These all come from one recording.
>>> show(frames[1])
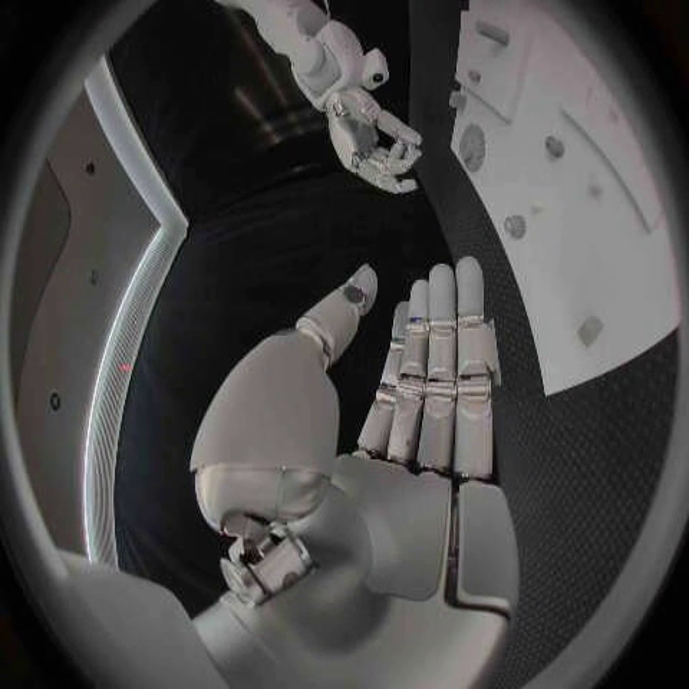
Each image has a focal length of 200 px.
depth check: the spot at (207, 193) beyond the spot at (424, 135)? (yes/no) yes
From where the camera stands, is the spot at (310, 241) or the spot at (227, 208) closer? the spot at (310, 241)
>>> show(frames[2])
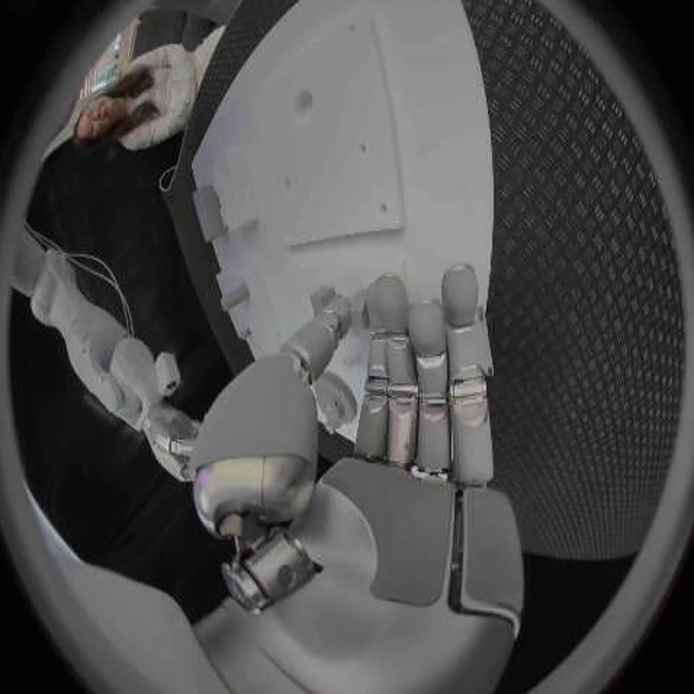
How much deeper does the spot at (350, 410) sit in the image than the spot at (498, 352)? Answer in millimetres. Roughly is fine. 111 mm
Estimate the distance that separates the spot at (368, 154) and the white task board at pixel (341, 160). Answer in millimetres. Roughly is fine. 18 mm
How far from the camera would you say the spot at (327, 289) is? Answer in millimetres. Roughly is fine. 146 mm
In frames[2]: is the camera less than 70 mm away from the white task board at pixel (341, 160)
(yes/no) no
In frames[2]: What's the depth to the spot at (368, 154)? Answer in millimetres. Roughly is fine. 90 mm
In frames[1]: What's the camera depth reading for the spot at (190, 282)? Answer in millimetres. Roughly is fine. 1081 mm
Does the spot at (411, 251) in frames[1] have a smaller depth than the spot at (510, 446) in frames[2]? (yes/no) no
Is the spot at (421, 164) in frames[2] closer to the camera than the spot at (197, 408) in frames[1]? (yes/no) yes
